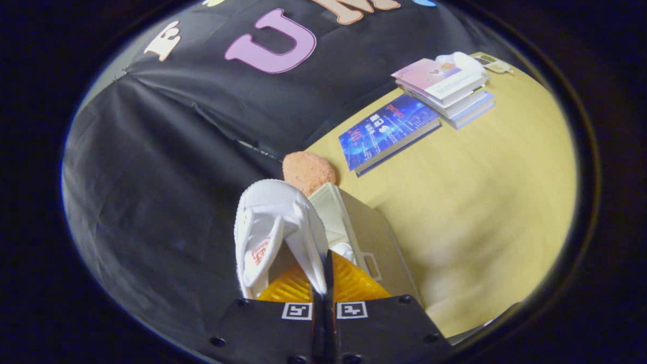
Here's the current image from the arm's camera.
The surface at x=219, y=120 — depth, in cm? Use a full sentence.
The range from the camera to the surface at x=219, y=120 is 68.7 centimeters.
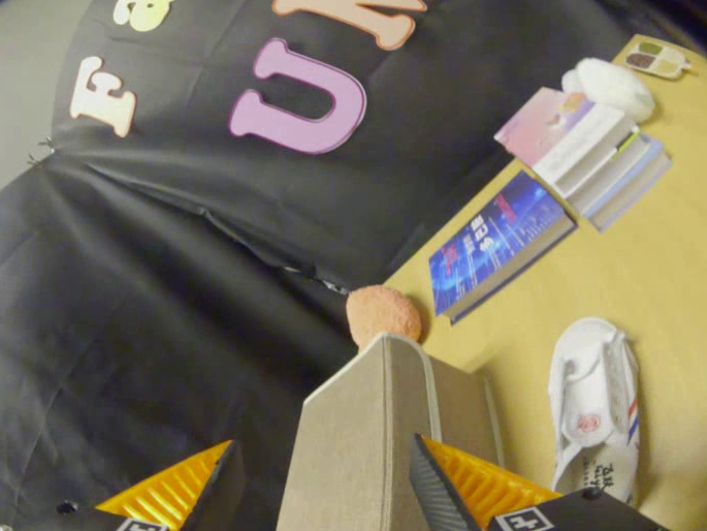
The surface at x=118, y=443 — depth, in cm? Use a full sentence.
The range from the camera to the surface at x=118, y=443 is 45.9 centimeters.
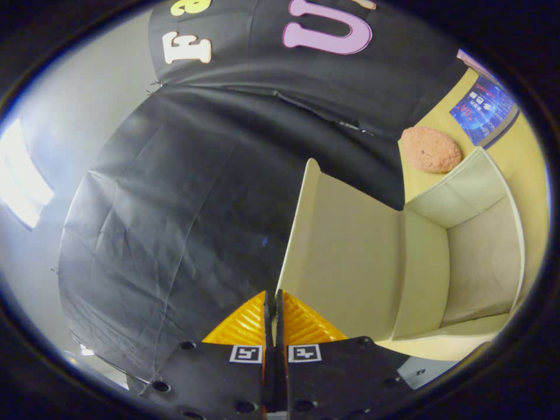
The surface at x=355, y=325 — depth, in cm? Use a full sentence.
The range from the camera to the surface at x=355, y=325 is 15.6 centimeters.
